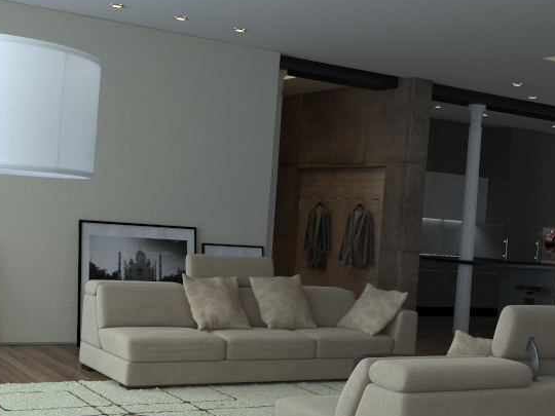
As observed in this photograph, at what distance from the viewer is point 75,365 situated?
285 inches

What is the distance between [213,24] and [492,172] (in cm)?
753

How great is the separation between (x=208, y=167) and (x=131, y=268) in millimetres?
1276

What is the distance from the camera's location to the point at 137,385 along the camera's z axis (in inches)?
249

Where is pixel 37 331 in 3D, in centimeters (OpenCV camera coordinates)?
(-215, 110, 817)

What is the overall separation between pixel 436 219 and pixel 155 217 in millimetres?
6884

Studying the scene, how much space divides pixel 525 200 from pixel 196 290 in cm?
871

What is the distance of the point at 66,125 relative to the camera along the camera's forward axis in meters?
2.67

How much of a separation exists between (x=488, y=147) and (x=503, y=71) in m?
5.15

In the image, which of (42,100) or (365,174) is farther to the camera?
(365,174)

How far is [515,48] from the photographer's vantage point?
27.4ft

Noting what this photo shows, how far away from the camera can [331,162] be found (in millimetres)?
11629

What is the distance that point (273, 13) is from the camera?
7687 millimetres

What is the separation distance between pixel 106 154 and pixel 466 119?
7.01 meters

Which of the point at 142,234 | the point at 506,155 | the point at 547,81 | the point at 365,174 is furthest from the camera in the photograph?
the point at 506,155

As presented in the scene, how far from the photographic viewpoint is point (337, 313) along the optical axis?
308 inches

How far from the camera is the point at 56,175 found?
314 centimetres

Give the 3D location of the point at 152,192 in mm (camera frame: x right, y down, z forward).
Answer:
(-1191, -147, 8715)

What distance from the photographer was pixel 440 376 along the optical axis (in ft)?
12.6

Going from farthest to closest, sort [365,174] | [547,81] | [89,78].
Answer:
1. [365,174]
2. [547,81]
3. [89,78]

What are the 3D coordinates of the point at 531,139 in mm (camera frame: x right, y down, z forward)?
(4054, -1097, 14490)

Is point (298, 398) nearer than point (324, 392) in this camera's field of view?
Yes
